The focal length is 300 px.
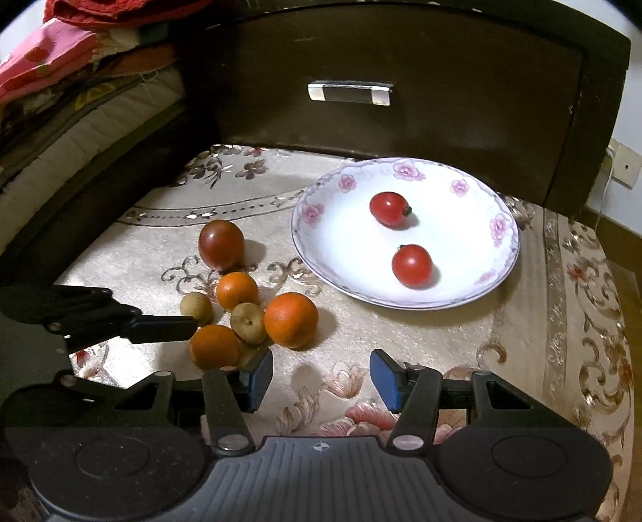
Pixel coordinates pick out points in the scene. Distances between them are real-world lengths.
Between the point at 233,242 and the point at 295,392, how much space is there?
0.409 ft

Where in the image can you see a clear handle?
[350,93]

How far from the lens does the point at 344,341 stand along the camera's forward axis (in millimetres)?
192

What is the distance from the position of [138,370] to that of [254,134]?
1.077 ft

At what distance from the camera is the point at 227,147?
1.280ft

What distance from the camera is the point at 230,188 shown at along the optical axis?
1.077 feet

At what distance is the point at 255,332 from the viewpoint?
186mm

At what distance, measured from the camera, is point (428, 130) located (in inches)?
10.28

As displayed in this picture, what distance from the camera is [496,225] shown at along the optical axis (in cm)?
21.0

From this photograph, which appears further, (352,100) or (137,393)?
(352,100)

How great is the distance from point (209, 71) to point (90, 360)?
0.377 m

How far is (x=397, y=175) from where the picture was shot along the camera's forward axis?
27.3 centimetres

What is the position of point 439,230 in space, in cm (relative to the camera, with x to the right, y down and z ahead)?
(9.8, -4.5, 23.7)

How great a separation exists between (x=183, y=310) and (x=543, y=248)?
312mm

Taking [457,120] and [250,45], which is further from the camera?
[250,45]

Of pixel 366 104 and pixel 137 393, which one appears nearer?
pixel 137 393

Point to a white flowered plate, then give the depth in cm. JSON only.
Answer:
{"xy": [329, 261], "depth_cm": 21.9}

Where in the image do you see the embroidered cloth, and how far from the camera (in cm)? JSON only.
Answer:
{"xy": [562, 301], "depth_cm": 18.1}

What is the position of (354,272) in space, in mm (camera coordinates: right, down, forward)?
(22, -8, 217)

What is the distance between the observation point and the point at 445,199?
254 mm

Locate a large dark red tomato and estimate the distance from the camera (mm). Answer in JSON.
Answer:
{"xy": [222, 245], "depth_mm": 221}
